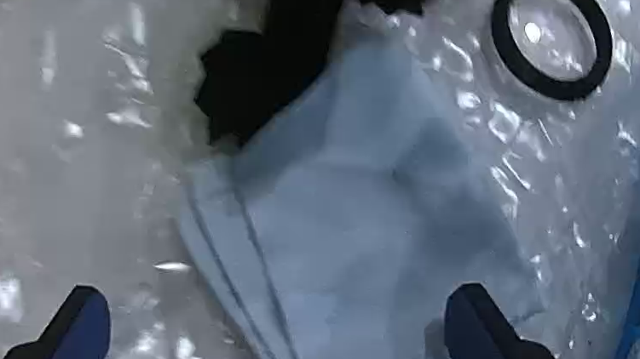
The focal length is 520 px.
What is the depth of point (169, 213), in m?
0.119
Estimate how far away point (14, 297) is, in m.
0.111
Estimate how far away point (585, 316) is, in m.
0.115
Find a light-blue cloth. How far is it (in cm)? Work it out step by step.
Location: (334, 239)
Edges: (234, 322), (474, 157)
Apparent size = sqrt((474 - 234)^2 + (322 - 157)^2) = 291 px
Actual size: about 6.7 cm
Distance = focal length * actual size / apparent size = 520 * 6.7 / 291 = 12.0 cm
